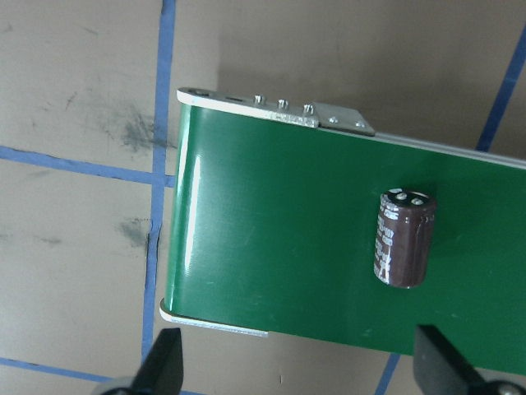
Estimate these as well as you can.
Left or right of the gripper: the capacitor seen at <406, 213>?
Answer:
right
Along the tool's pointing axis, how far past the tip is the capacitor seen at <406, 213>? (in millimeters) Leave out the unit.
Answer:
53
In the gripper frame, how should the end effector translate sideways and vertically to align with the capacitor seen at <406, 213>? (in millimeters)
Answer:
right: 65, then up: 44
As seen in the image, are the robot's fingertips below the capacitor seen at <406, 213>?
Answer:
yes
